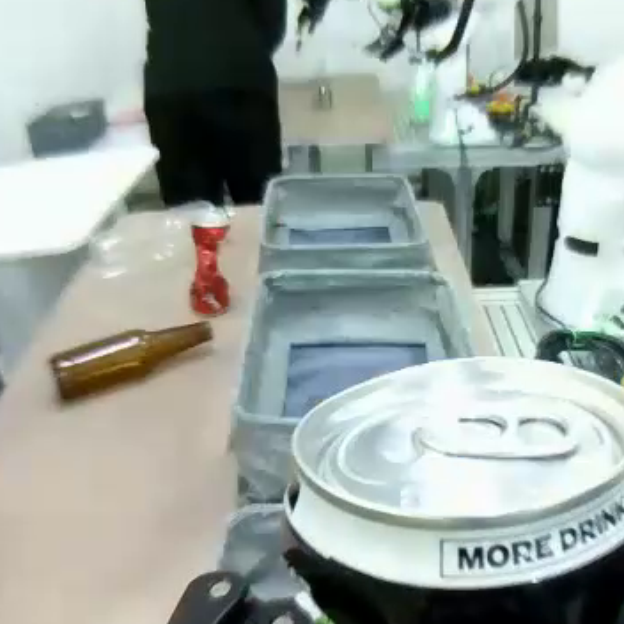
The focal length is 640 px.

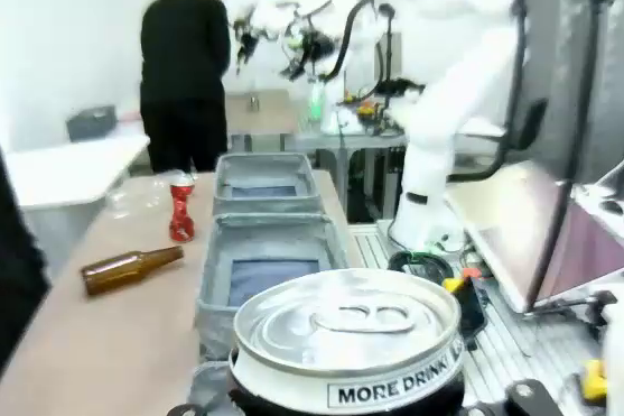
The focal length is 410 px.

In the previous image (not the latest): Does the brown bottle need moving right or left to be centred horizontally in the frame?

right

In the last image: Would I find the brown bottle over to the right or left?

left

